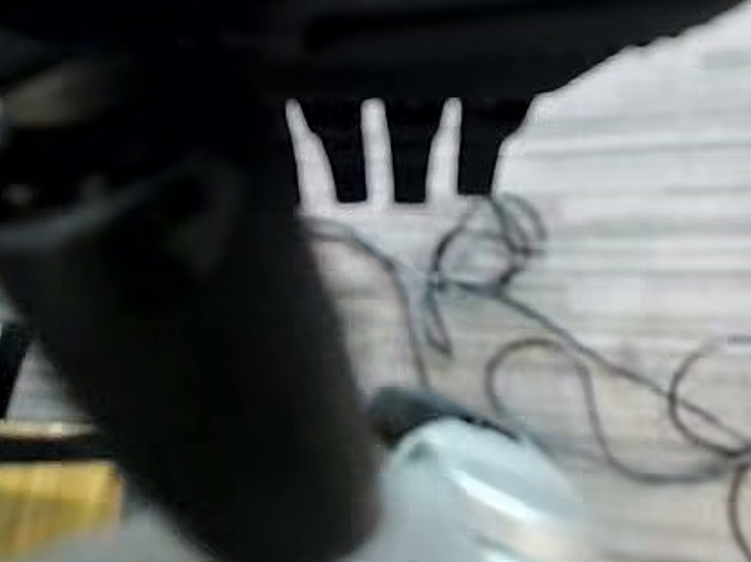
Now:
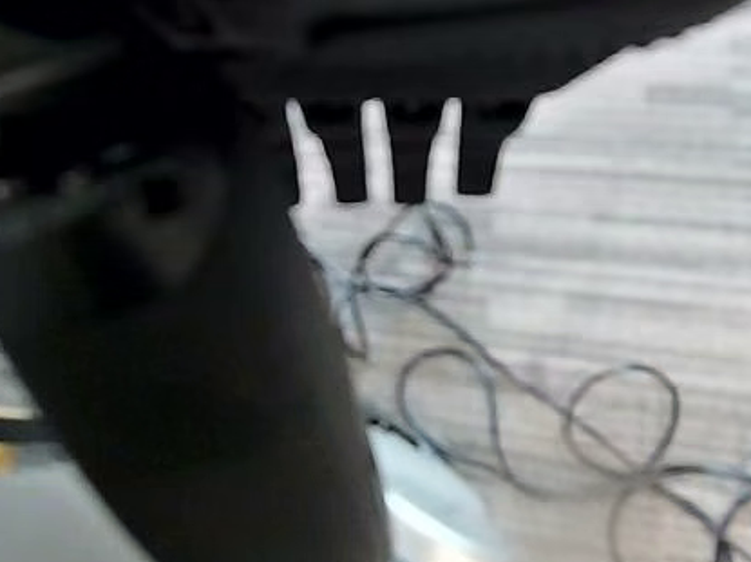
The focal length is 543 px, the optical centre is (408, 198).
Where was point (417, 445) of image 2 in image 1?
[516, 439]
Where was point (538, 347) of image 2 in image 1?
[625, 329]
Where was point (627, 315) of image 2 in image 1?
[715, 288]
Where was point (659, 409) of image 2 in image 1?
out of view
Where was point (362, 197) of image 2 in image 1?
on the gripper
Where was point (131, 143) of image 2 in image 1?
on the gripper
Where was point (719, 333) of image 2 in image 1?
out of view
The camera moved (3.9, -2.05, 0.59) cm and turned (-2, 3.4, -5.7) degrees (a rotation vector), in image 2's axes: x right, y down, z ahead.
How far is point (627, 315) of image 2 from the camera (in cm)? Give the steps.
Match in image 1: (715, 288)
Lens distortion: small
Corrected for the turn = (715, 288) rotated by (2, -3.4, 5.7) degrees = (663, 294)
Shift in x = 663 - 627 = 36 px
Pixels from centre = 663 - 408 = 255 px
Depth = (focal length × move right - pixels from centre × move ahead) / shift = (543 × 3.9 - 255 × 0.59) / 36 = (2117.7 - 150.45) / 36 = 1967.25 / 36 = 54.6 cm
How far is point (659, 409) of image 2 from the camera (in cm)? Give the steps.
Match in image 1: out of view, so can't triangulate
Estimated depth ≈ 50.6 cm
